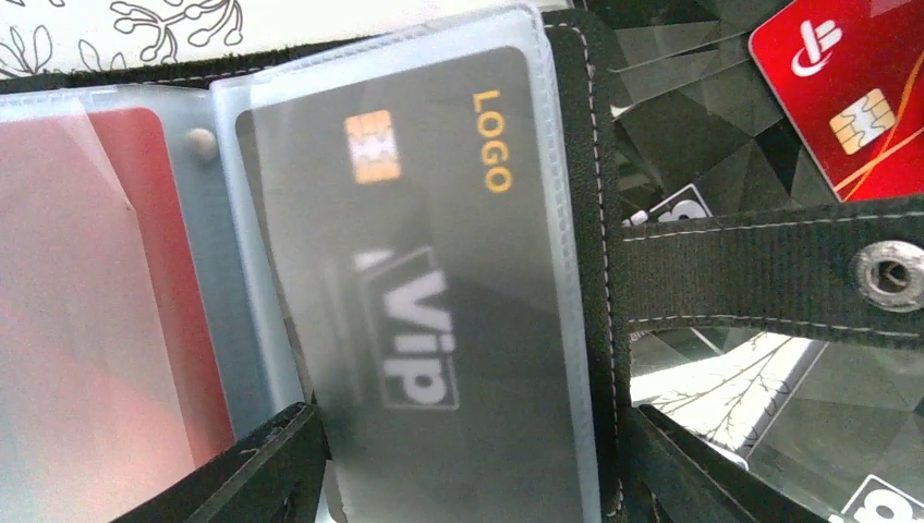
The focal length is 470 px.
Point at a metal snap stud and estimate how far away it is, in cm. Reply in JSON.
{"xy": [890, 260], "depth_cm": 6.7}
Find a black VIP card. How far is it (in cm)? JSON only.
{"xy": [392, 158], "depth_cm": 8.0}
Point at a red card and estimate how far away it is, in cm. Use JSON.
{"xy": [838, 48], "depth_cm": 8.8}
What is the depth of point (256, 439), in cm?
7.6
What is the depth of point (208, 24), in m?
0.09
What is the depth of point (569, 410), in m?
0.09
